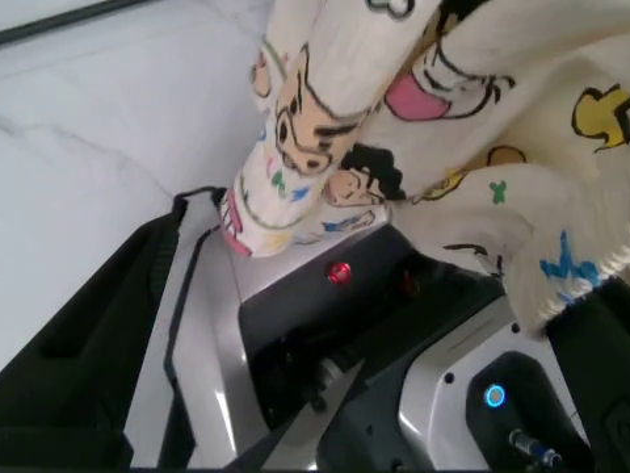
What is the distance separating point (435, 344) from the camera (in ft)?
0.962

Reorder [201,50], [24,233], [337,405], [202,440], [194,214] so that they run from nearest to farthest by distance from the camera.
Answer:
[337,405]
[202,440]
[194,214]
[24,233]
[201,50]

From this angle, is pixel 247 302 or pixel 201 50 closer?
pixel 247 302

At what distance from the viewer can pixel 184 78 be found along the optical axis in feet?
2.539

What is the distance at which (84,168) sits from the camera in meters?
0.715

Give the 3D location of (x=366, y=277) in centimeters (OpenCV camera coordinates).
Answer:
(6.3, 5.0, 52.2)

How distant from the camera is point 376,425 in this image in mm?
280

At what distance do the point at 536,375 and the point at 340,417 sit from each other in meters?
0.144

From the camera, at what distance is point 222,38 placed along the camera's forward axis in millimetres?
800

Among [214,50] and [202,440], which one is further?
[214,50]

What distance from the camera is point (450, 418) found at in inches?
11.00

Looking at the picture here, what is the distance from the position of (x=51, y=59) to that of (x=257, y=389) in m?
0.664

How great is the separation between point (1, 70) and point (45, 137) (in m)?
0.135

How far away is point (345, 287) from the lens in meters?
0.514

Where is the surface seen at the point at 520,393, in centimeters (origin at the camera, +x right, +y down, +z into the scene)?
(14.8, 11.4, 31.1)

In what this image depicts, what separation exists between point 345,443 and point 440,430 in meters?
0.063

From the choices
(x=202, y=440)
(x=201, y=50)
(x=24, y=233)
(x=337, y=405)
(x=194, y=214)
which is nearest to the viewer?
(x=337, y=405)

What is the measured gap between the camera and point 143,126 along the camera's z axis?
0.746 m

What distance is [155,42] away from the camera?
77.0 centimetres

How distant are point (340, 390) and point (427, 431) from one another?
6.1cm

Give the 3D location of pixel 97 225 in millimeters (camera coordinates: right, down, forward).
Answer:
(-364, -19, 707)

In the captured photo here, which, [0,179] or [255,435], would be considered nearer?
[255,435]

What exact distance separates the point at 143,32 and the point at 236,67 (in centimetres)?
17.7
